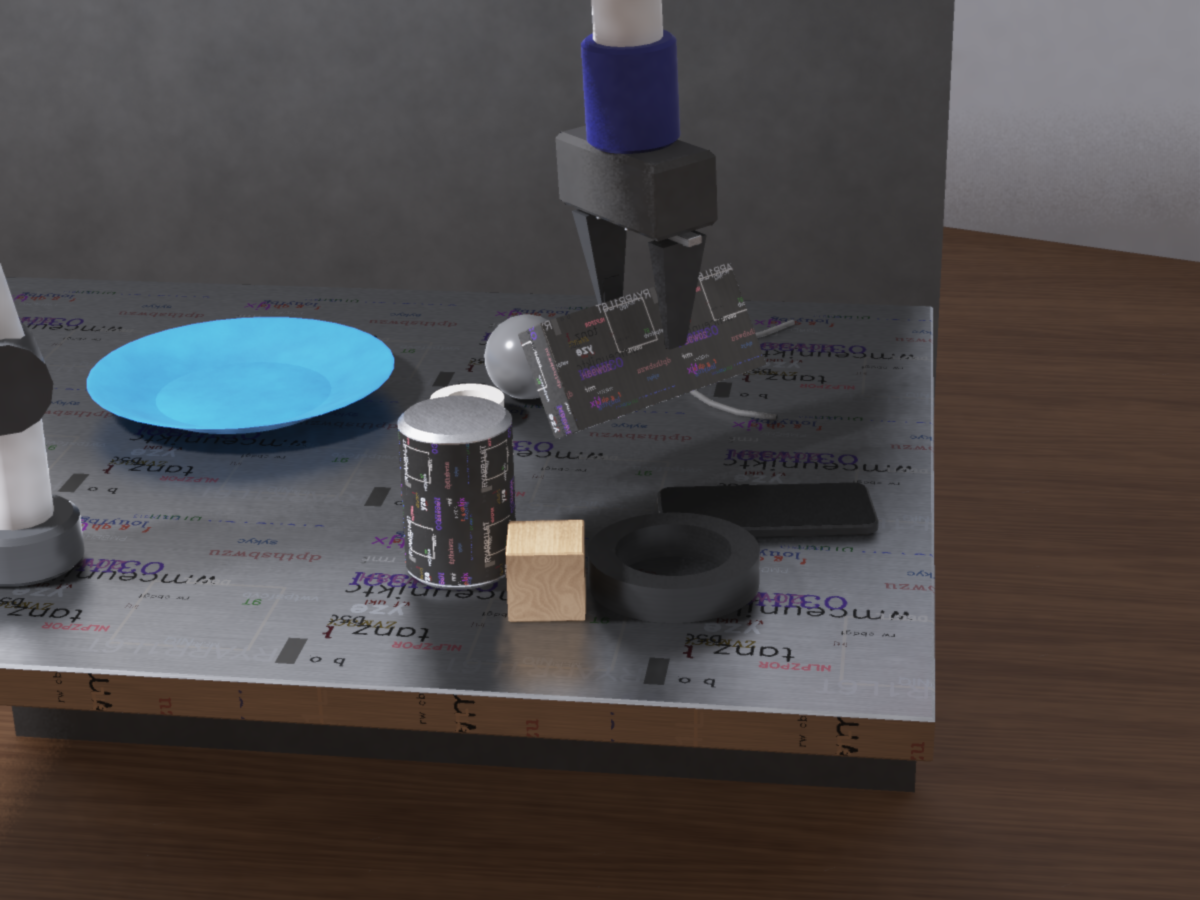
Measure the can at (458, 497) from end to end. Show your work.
Real span ≈ 12.5 cm
Edge pixels: (453, 396), (464, 588)
Span in pixels = √((464 - 453)² + (588 - 396)²) = 192 px
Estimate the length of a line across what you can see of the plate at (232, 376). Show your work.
Real span ≈ 23.9 cm
Edge pixels: (87, 389), (393, 362)
Span in pixels = √((393 - 87)² + (389 - 362)²) = 307 px
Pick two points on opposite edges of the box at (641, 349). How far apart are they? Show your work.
Real span ≈ 8.0 cm
Edge pixels: (623, 297), (660, 402)
Span in pixels = √((660 - 623)² + (402 - 297)²) = 111 px
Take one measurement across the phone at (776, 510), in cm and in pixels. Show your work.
Real span ≈ 13.2 cm
Edge pixels: (683, 512), (874, 508)
Span in pixels = √((874 - 683)² + (512 - 508)²) = 191 px
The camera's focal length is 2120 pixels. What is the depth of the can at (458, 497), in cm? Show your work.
Distance from the camera = focal length · real span / span in pixels = 2120 · 12.5 / 192 = 138.0 cm
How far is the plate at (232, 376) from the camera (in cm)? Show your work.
Distance from the camera = focal length · real span / span in pixels = 2120 · 23.9 / 307 = 165.0 cm
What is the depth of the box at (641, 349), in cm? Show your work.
Distance from the camera = focal length · real span / span in pixels = 2120 · 8.0 / 111 = 152.8 cm
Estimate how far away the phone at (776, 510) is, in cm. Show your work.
Distance from the camera = focal length · real span / span in pixels = 2120 · 13.2 / 191 = 146.5 cm
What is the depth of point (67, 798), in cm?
232.8
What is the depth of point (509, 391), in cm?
166.3
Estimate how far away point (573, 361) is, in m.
1.497
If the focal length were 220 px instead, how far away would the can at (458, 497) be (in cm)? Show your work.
Distance from the camera = focal length · real span / span in pixels = 220 · 12.5 / 192 = 14.3 cm
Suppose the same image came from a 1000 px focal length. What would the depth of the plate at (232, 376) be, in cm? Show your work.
Distance from the camera = focal length · real span / span in pixels = 1000 · 23.9 / 307 = 77.9 cm
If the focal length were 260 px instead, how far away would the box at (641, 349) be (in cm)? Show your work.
Distance from the camera = focal length · real span / span in pixels = 260 · 8.0 / 111 = 18.7 cm
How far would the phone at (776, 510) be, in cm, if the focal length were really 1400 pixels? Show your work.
Distance from the camera = focal length · real span / span in pixels = 1400 · 13.2 / 191 = 96.8 cm
